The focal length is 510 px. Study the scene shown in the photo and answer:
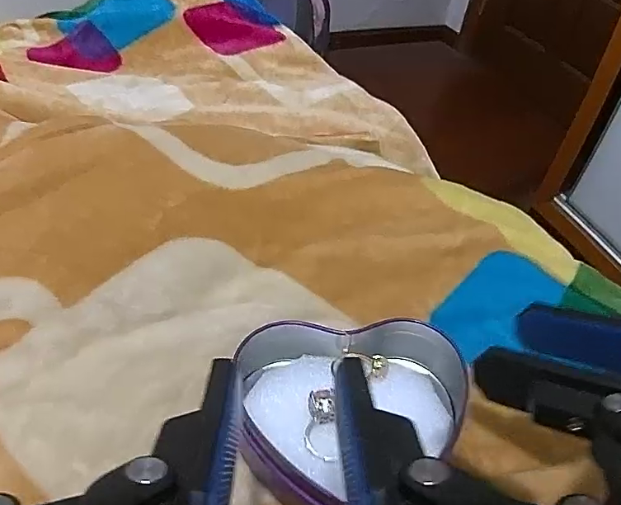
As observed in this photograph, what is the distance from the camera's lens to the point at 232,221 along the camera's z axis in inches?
11.43

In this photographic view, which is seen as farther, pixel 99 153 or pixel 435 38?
pixel 435 38

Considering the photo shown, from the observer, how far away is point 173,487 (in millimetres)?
76

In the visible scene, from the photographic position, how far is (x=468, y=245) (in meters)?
0.306

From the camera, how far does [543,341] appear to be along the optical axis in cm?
15.7

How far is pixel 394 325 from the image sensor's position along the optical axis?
22.9 centimetres

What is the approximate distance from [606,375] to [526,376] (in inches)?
0.95

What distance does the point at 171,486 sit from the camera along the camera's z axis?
0.076 meters

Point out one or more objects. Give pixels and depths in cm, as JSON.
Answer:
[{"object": "purple heart-shaped tin", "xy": [442, 375], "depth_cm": 21.2}, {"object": "stone", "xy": [319, 417], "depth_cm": 19.9}, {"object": "orange patchwork blanket", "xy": [25, 228], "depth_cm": 24.5}]

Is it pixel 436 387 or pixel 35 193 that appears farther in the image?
pixel 35 193

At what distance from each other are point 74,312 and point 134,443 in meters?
0.077

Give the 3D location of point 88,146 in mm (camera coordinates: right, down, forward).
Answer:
(-138, -66, 290)

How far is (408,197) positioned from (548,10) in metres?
1.764

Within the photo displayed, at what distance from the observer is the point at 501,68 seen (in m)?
1.916

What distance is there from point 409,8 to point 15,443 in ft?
6.911

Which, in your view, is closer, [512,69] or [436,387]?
[436,387]

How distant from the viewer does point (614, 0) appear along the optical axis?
1.360 meters

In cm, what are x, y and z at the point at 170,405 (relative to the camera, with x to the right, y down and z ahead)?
(-6.2, 6.9, 21.5)
